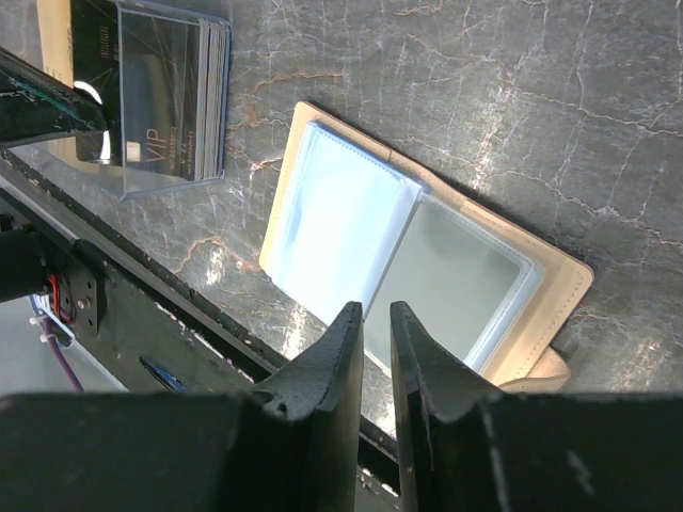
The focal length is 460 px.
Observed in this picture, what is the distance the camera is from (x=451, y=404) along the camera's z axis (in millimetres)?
68

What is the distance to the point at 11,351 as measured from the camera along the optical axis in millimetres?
626

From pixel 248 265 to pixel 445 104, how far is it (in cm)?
16.3

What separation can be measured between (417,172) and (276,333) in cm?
14.6

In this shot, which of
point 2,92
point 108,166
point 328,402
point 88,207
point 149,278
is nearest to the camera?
point 328,402

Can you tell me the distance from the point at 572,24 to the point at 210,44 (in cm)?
17.7

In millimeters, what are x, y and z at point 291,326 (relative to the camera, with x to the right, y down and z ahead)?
(-30, 43, 286)

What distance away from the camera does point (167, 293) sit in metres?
0.37

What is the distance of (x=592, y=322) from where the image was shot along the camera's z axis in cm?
17.4

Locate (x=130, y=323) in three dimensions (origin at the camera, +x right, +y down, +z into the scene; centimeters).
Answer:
(-17.6, 5.7, 40.3)

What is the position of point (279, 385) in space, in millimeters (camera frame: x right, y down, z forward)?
(-11, 23, 81)

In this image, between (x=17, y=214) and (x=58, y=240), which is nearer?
(x=58, y=240)

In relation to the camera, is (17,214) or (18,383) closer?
(17,214)

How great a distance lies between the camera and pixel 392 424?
0.837 ft

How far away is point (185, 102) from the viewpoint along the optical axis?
258mm

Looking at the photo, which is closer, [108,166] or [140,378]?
[108,166]

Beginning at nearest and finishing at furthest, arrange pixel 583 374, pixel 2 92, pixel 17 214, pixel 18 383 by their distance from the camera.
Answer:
pixel 583 374 < pixel 2 92 < pixel 17 214 < pixel 18 383

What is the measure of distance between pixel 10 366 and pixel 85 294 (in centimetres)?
32.9

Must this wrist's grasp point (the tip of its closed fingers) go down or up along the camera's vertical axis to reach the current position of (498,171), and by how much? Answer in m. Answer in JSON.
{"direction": "up", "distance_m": 0.052}

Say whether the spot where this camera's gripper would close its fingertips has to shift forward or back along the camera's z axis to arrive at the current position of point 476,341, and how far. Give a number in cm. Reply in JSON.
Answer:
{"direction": "forward", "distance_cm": 4.6}

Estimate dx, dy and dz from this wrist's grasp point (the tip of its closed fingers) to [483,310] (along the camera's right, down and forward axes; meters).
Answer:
(0.048, 0.005, 0.039)

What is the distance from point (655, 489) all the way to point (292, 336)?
266 mm

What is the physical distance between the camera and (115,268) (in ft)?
1.31

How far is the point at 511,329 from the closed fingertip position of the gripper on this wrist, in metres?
0.07

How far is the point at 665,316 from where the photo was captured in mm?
158

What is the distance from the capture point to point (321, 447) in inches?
1.93

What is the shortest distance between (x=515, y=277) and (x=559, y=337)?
0.115ft
